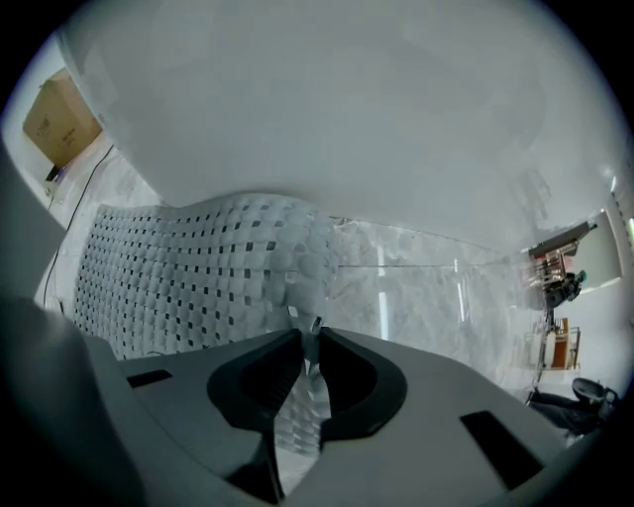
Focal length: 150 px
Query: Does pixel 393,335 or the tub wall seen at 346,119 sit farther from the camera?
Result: pixel 393,335
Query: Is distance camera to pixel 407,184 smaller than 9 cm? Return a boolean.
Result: false
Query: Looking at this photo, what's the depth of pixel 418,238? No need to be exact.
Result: ~34 cm
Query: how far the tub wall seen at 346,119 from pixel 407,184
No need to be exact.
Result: ~15 cm
